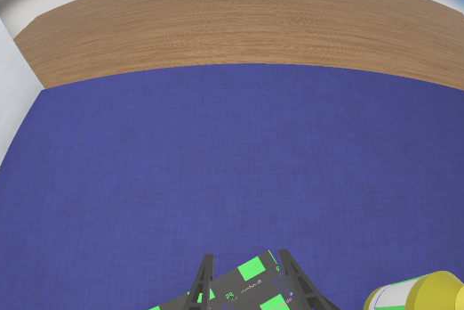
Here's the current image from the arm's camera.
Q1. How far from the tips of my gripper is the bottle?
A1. 15.2 centimetres

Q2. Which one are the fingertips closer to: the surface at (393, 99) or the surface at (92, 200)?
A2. the surface at (92, 200)

